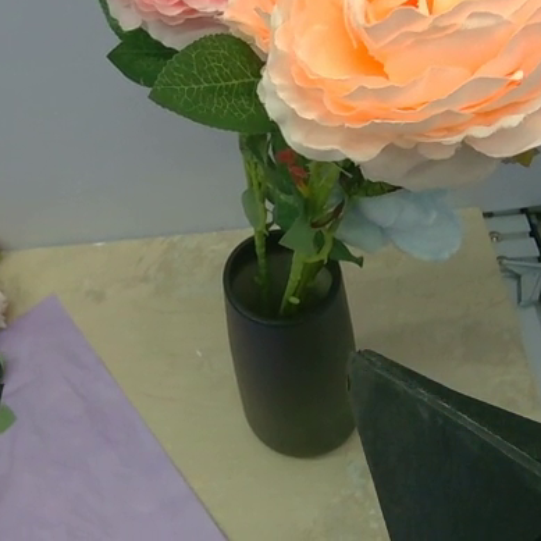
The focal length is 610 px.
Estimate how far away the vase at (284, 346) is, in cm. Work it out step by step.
True size ≈ 8.1 cm
Edges: (232, 355), (353, 335)
Size in pixels = √((353 - 232)² + (355 - 335)²) = 123 px
Distance from the camera = focal length · true size / size in pixels = 610 · 8.1 / 123 = 40.2 cm
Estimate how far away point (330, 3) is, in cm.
14.2
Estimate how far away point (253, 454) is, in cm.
51.5
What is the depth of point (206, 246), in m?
0.660
